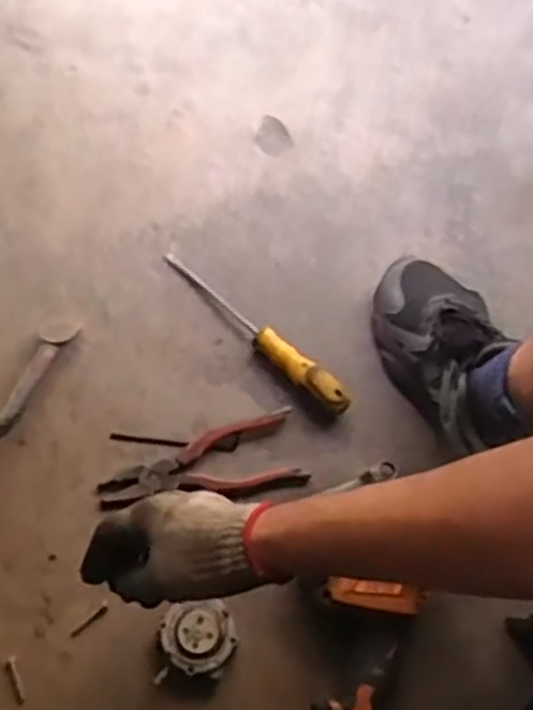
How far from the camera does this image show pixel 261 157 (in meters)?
0.984

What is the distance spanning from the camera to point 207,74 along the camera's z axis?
102.2 centimetres

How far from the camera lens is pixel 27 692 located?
69.4 centimetres

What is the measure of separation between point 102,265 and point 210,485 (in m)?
0.268

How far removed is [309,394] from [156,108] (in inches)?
16.20

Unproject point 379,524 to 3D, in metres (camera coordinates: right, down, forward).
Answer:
(0.064, 0.097, 0.478)

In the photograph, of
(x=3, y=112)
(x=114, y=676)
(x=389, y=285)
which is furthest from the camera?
(x=3, y=112)

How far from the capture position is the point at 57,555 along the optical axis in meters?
0.757

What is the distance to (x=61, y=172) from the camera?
93.4 cm

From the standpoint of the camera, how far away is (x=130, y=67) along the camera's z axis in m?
1.013

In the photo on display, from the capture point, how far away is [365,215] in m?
0.964

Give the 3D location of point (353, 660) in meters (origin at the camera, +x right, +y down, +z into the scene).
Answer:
(0.075, 0.263, 0.711)

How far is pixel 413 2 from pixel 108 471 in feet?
2.323

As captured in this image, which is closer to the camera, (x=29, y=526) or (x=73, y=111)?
(x=29, y=526)

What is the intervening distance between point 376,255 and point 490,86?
0.291 m

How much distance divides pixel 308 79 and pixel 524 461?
71.1 centimetres

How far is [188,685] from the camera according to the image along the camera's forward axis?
27.79 inches

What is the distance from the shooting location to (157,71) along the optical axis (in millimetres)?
1014

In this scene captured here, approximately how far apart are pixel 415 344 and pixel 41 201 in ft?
1.393

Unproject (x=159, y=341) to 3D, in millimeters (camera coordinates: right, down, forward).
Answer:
(-110, -13, 850)

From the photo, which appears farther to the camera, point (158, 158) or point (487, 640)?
point (158, 158)

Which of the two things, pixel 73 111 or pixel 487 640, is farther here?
pixel 73 111

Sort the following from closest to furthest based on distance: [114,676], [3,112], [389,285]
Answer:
[114,676] < [389,285] < [3,112]
